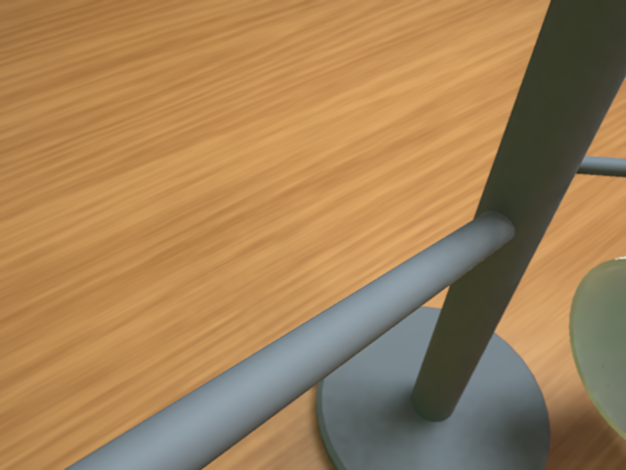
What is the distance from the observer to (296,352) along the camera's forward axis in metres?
0.114

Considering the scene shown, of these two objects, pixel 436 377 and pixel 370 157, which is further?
pixel 370 157

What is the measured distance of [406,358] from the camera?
33.7 cm

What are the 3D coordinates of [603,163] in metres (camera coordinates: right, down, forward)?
(0.091, -0.022, 0.173)

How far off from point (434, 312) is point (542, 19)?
450mm

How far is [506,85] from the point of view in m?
0.551

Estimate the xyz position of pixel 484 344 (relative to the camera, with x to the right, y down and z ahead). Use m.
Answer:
(0.077, 0.049, 0.249)

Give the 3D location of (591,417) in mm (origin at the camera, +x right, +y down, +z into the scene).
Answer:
(165, 108, 329)

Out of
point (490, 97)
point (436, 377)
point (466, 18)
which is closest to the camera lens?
point (436, 377)

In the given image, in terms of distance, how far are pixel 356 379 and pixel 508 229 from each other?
0.564 ft

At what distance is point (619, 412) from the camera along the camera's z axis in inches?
9.24

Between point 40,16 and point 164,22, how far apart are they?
140 mm

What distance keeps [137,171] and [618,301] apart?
36.1 centimetres

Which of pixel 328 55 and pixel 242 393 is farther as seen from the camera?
pixel 328 55

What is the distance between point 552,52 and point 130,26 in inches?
22.20

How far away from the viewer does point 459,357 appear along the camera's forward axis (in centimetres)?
25.6

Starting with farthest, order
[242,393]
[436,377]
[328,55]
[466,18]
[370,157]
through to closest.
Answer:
[466,18]
[328,55]
[370,157]
[436,377]
[242,393]

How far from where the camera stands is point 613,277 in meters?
0.237

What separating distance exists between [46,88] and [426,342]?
43.0cm

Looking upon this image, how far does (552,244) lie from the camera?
0.417 meters

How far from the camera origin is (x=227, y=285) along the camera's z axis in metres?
0.386

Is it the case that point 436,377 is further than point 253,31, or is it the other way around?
point 253,31

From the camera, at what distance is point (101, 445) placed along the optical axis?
31.3 centimetres
